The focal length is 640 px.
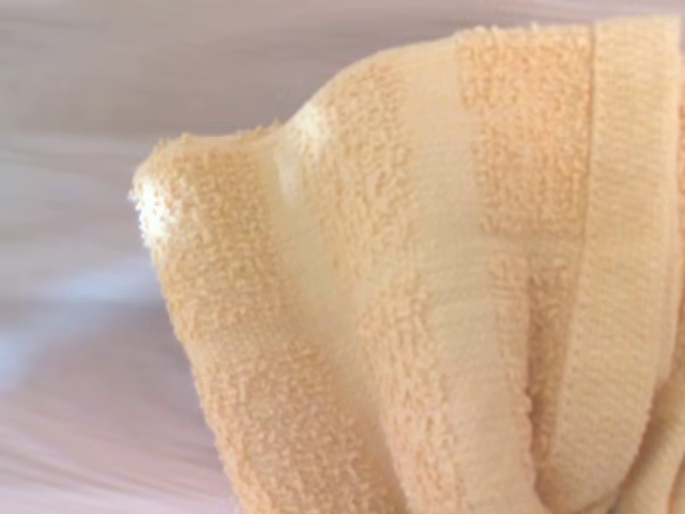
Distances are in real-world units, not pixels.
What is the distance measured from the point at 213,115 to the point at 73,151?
4.4cm

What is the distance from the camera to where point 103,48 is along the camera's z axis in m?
0.203

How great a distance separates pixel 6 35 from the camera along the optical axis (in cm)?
20.7

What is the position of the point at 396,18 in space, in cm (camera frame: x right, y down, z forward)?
(1.4, -7.4, 19.8)

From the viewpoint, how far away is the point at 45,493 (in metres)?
0.170

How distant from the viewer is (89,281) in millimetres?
184

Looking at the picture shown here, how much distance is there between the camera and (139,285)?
7.19 inches

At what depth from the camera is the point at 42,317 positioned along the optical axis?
0.598 feet

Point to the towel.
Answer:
(428,289)

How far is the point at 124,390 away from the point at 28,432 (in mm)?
28

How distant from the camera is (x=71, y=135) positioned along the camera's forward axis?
0.196 meters

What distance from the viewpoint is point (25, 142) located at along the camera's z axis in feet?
0.646

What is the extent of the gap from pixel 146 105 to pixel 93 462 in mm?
104

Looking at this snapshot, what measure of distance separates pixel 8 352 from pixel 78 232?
0.126 feet

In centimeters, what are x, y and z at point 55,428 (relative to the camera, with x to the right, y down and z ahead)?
(-8.0, 4.5, 17.4)
